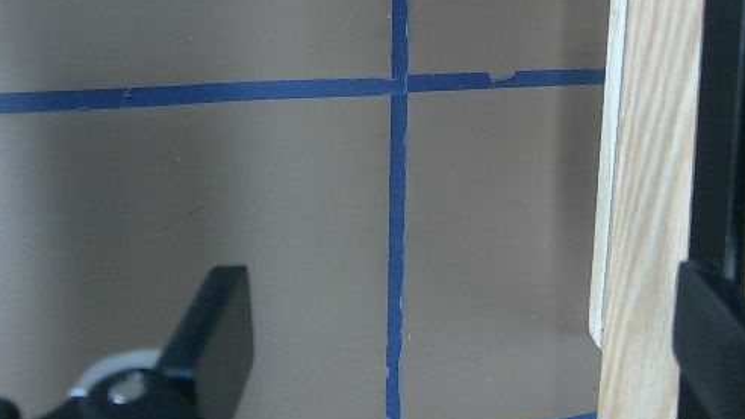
> Are my fingertips within 1 in of the handle at column 739, row 55? (yes/no)
no
